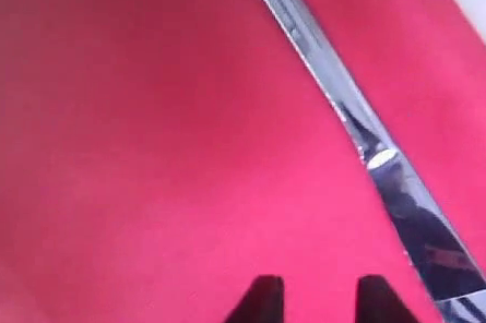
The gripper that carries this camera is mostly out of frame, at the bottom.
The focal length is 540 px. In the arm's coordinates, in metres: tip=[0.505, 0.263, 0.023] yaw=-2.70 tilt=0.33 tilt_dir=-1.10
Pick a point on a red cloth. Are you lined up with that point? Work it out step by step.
Red cloth: at (161, 153)
Going straight down, the gripper lands at: (321, 276)
Offset right in the picture ≈ -0.048 m
Offset up in the picture ≈ 0.035 m
Picture right, in the arm's axes = (cos(yaw), sin(yaw)) = (cos(-2.70), sin(-2.70)) = (-0.904, -0.427)
Picture up, in the arm's axes = (-sin(yaw), cos(yaw)) = (0.427, -0.904)
Move = offset right × picture right + offset up × picture up = -0.048 × (-0.904, -0.427) + 0.035 × (0.427, -0.904) = (0.058, -0.011) m
New position = tip + move = (0.505, 0.263) + (0.058, -0.011) = (0.563, 0.252) m
Length of the move = √(0.058² + (-0.011)²) = 0.059 m
Lined up (within 0.02 m)? 0.059 ≥ 0.02, so no
